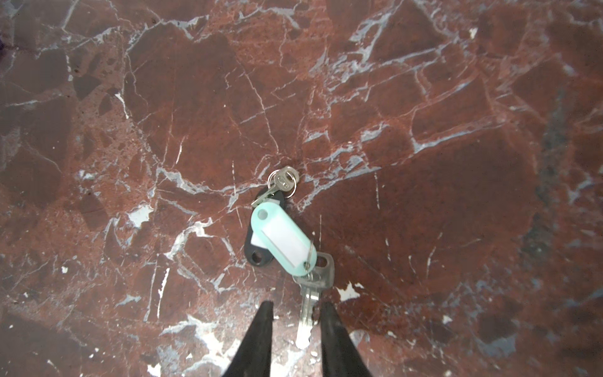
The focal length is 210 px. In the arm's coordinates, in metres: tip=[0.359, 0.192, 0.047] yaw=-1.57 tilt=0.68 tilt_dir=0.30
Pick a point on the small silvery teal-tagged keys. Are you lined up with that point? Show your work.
Small silvery teal-tagged keys: pixel (283, 243)
Going straight down, the gripper lands at: (304, 289)
Error right in the image: about -0.012 m
Error up in the image: about 0.026 m
Image right, in the arm's axes = (cos(yaw), sin(yaw)) = (cos(-1.57), sin(-1.57)) = (0.001, -1.000)
Image up, in the arm's axes = (-sin(yaw), cos(yaw)) = (1.000, 0.001)
Move = error right * image right + error up * image up = -0.012 * (0.001, -1.000) + 0.026 * (1.000, 0.001) = (0.026, 0.012) m
New position = tip + move = (0.359, 0.192) + (0.026, 0.012) = (0.385, 0.204) m
Length of the move = sqrt(0.026^2 + 0.012^2) = 0.029 m
Lined up (within 0.02 m)? 0.029 >= 0.02, so no
